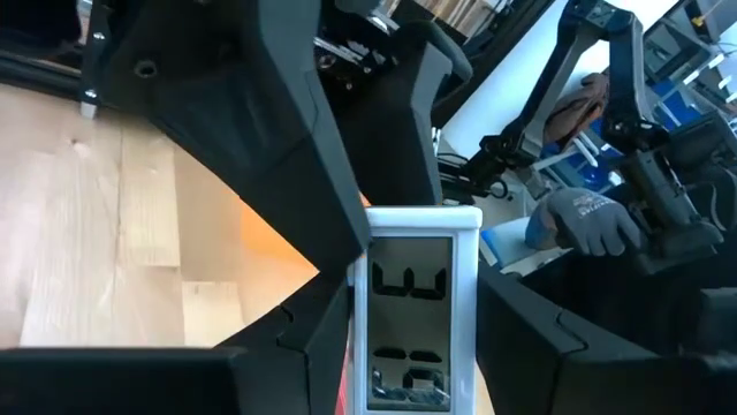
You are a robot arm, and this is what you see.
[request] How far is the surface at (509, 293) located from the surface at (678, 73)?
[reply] Taking depth into account, the surface at (509, 293) and the surface at (678, 73) are 443.5 centimetres apart.
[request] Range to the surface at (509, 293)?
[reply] The distance between the lens and the surface at (509, 293) is 8.2 centimetres.
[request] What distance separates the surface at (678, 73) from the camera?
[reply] The range from the camera to the surface at (678, 73) is 333.0 centimetres.
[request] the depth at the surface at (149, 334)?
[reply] The range from the camera to the surface at (149, 334) is 27.0 centimetres.
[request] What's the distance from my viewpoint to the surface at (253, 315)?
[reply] In this image, the depth of the surface at (253, 315) is roughly 32.8 centimetres.
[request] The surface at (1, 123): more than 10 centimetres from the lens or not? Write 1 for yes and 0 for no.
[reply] 1
